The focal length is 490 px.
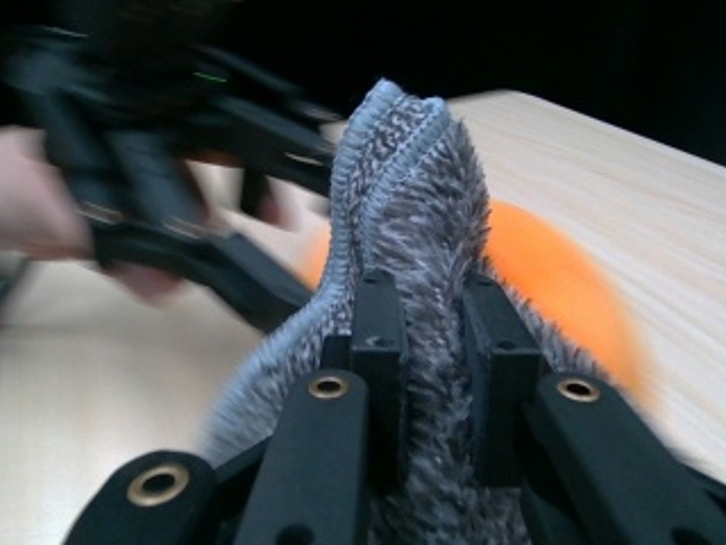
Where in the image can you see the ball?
(563, 282)

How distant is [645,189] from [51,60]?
438 millimetres

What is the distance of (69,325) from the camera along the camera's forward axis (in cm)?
29.9

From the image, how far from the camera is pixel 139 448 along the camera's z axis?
0.23m

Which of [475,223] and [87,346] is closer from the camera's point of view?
[475,223]

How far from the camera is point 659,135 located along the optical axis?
1401mm

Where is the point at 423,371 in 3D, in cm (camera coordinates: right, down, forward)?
(1.0, 1.7, 8.4)

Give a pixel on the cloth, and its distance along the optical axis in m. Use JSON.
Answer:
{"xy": [409, 214], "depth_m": 0.092}

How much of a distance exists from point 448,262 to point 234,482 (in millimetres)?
52

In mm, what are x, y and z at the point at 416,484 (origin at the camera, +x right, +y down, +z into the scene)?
(8, 33, 77)

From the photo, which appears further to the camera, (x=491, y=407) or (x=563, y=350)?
(x=563, y=350)

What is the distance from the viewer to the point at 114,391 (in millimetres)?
258

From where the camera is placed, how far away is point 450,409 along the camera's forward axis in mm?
81

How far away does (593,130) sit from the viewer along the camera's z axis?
54.1 cm

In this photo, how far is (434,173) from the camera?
0.09 meters

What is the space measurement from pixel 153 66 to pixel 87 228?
0.07 meters

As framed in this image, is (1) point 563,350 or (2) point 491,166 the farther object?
(2) point 491,166

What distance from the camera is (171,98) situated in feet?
0.57
